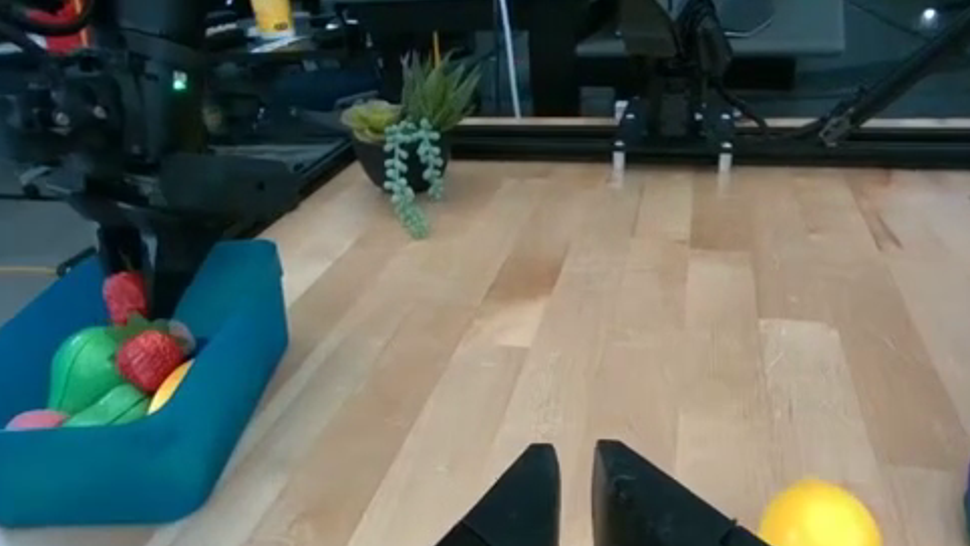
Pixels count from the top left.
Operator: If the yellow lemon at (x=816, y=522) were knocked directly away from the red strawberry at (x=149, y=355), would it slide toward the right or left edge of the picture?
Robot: Right.
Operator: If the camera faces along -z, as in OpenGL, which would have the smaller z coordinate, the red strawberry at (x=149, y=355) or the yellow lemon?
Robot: The red strawberry.
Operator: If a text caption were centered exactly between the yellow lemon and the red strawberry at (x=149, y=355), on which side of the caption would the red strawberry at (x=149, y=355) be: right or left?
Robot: Left.
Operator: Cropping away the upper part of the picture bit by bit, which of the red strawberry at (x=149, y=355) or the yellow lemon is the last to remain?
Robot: The yellow lemon.
